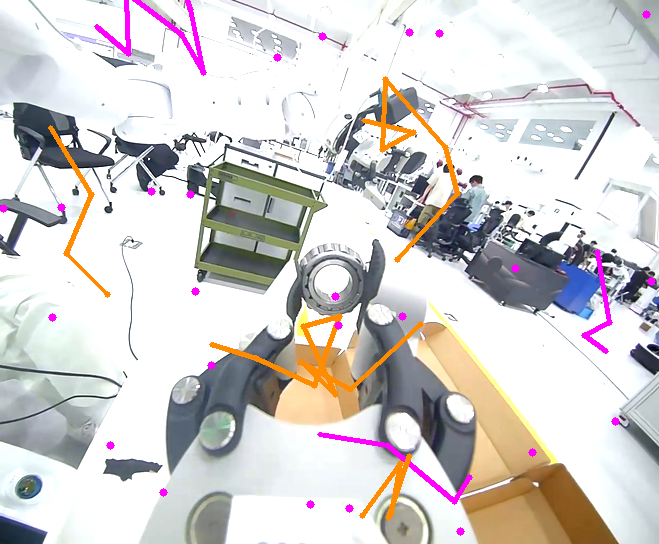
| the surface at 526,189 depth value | 5.0m |
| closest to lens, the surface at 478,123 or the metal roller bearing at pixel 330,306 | the metal roller bearing at pixel 330,306 |
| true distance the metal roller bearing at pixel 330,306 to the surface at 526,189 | 6.8m |
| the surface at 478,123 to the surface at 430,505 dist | 7.8m |
